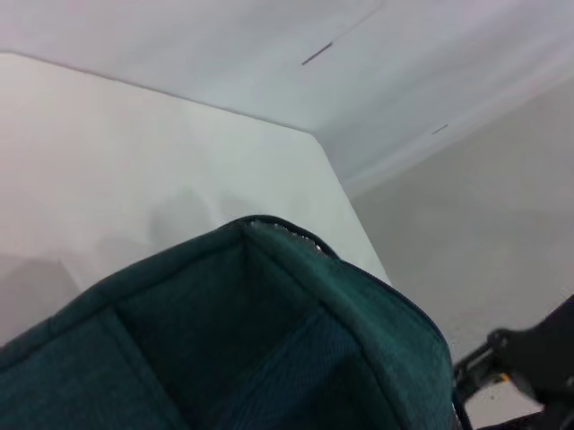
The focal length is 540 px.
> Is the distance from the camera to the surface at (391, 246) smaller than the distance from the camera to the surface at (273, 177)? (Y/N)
N
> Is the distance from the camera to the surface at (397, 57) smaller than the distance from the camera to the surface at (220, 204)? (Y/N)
N
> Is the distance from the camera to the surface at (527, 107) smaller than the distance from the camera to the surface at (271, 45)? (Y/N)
N
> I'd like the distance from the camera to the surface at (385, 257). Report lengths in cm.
161.5
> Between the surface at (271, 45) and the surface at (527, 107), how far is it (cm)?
108.9
